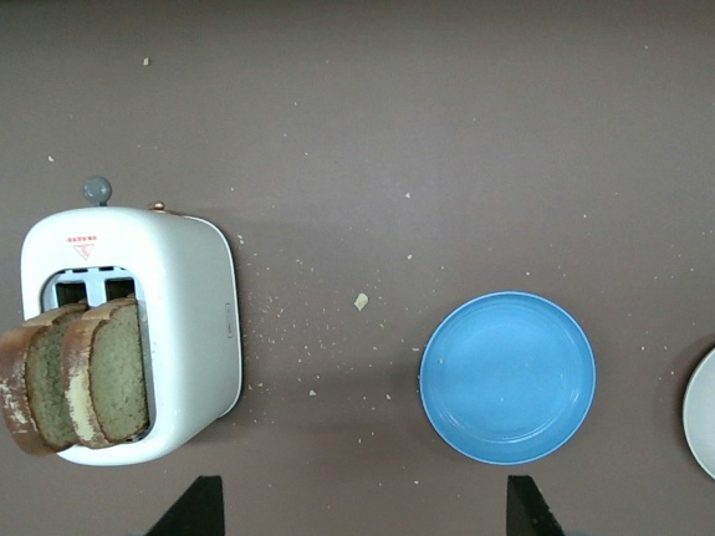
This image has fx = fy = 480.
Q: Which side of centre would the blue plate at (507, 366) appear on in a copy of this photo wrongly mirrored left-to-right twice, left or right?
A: Right
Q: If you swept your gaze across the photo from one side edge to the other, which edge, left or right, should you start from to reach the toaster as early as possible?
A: Left
